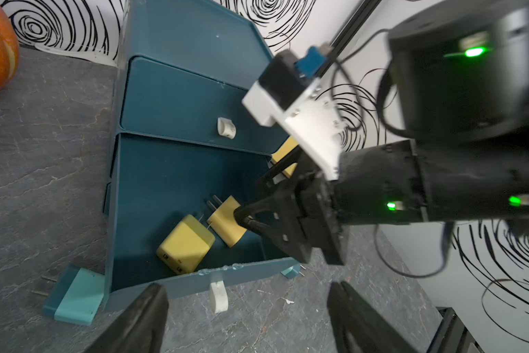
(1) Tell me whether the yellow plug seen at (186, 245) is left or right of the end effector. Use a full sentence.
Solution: To line up with the yellow plug seen at (186, 245), the gripper must shift left.
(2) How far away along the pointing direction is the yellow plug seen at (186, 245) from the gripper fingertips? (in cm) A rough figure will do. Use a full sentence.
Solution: The remaining forward travel before the fingers are even with the yellow plug seen at (186, 245) is 11cm.
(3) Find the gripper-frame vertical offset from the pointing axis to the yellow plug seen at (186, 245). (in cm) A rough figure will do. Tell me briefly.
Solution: The gripper should go 9cm down.
